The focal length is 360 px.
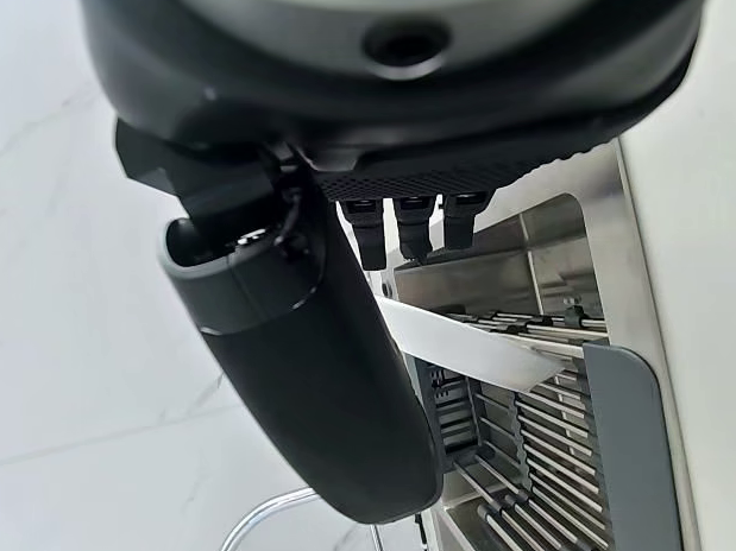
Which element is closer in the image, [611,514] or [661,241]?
[661,241]

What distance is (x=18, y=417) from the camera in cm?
47.1

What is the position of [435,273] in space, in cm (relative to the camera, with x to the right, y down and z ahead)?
(8.2, -0.1, 43.3)

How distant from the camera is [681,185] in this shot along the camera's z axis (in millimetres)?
115

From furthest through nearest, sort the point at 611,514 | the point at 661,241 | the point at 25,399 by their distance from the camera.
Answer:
the point at 25,399 > the point at 611,514 > the point at 661,241

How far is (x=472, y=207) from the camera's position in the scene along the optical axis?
12.8 cm

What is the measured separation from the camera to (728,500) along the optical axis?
0.375 ft

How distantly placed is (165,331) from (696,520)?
0.573 m

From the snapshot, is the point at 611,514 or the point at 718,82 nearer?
the point at 718,82

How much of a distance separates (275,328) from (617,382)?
14.8cm

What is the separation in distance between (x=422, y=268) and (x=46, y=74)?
0.603 meters

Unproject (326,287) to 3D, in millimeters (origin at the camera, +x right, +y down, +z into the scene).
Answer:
(-7, 2, 62)

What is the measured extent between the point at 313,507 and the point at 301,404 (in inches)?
22.99

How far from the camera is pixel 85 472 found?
1.579 feet

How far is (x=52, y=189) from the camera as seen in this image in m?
0.502

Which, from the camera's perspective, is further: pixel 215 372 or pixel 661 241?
pixel 215 372

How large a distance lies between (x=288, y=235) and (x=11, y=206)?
650 mm

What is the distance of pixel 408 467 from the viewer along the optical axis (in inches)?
3.03

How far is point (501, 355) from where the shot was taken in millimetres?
222

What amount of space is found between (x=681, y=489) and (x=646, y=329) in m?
0.061

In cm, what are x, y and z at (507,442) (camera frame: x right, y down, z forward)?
(15.1, 18.2, 38.4)

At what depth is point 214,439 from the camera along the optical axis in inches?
20.53

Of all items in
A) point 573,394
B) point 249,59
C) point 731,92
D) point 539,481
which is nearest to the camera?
point 249,59
